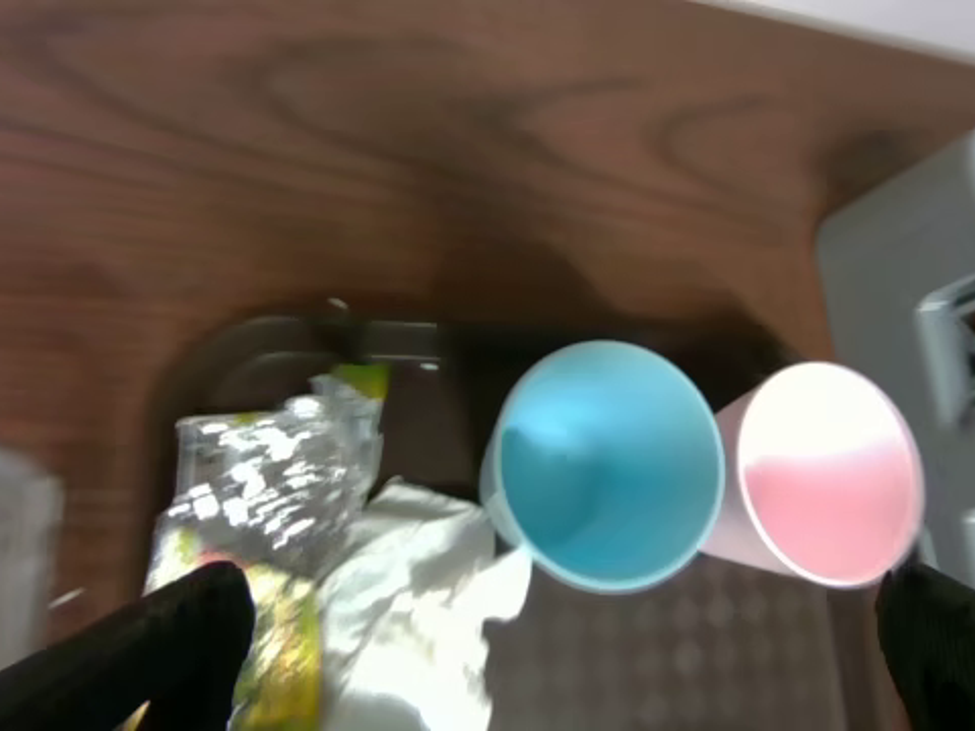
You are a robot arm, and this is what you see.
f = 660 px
(1) If the white tissue tows the pale pink cup behind it, which way is the pair heading in the image, right or left?
Solution: left
(2) Before grasping, the arm should get the pale pink cup into the image centre. Should the camera yaw right or left?
Solution: right
